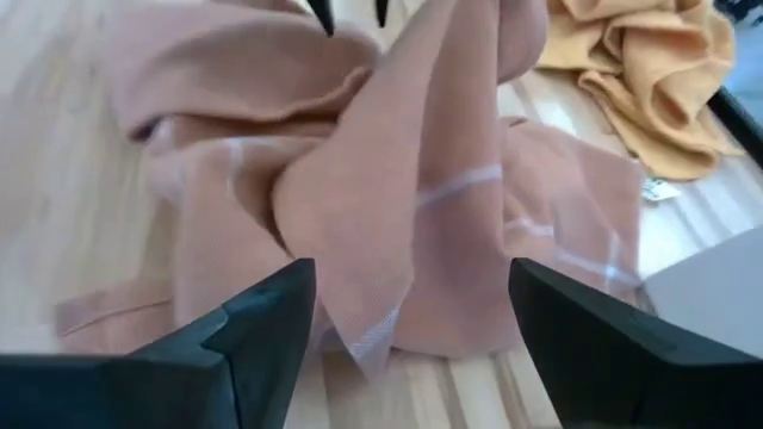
Aligning the claw with the cloth @ [287, 143] in the tool frame takes 58 mm to the left and 21 mm up.
For the fingertips to be even with the cloth @ [287, 143], the arm must advance 98 mm.
